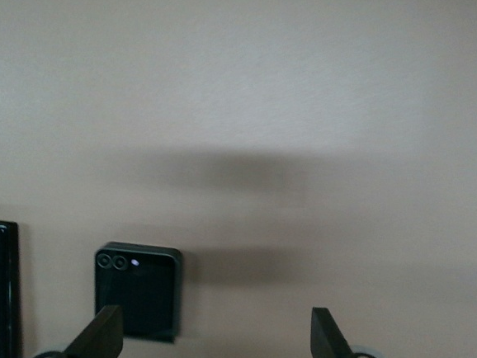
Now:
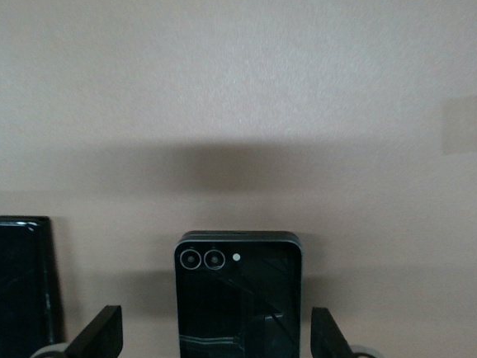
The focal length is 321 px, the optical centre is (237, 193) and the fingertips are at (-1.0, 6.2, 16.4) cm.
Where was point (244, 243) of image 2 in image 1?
[138, 254]
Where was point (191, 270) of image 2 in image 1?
[103, 268]
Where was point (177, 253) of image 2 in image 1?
[96, 255]
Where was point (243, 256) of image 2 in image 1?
[139, 261]
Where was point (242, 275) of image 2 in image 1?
[135, 275]
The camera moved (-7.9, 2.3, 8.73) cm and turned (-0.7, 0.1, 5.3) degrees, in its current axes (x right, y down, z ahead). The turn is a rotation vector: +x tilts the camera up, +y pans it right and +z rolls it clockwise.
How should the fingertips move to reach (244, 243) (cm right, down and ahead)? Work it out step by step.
In image 1: (138, 254)
Lens distortion: small
With the camera's turn undone = (138, 254) rotated by (0.7, -0.1, -5.3) degrees = (143, 259)
Parallax in x = 143 - 244 = -101 px
Pixels from centre = 143 - 237 = -94 px
Depth = (focal length * move right - pixels from centre * move ahead) / parallax = (321 * (-7.9) - (-94) * 8.73) / (-101) = (-2535.9 - (-820.62)) / (-101) = -1715.28 / (-101) = 17.0 cm
Right of the camera = (x - centre x) * depth / focal length = (244 - 237) * 17.0 / 321 = 0.4 cm
Down from the camera = (y - centre y) * depth / focal length = (243 - 193) * 17.0 / 321 = 2.6 cm
From the fingertips = (right, down, depth) - fingertips = (0.4, 2.6, 17.0) - (-1.0, 6.2, 16.4) = (1.4, -3.6, 0.6) cm
Between the fingers? no
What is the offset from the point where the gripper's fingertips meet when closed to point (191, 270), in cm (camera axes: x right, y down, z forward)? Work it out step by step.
In image 1: (103, 268)
Lens distortion: small
With the camera's turn undone = (103, 268) rotated by (0.7, -0.1, -5.3) degrees = (110, 276)
Parallax in x = 110 - 191 = -81 px
Pixels from centre = 110 - 237 = -127 px
Depth = (focal length * move right - pixels from centre * move ahead) / parallax = (321 * (-7.9) - (-127) * 8.73) / (-81) = (-2535.9 - (-1108.71)) / (-81) = -1427.19 / (-81) = 17.6 cm
Right of the camera = (x - centre x) * depth / focal length = (191 - 237) * 17.6 / 321 = -2.5 cm
Down from the camera = (y - centre y) * depth / focal length = (270 - 193) * 17.6 / 321 = 4.2 cm
From the fingertips = (right, down, depth) - fingertips = (-2.5, 4.2, 17.6) - (-1.0, 6.2, 16.4) = (-1.5, -2.0, 1.2) cm
Between the fingers? no
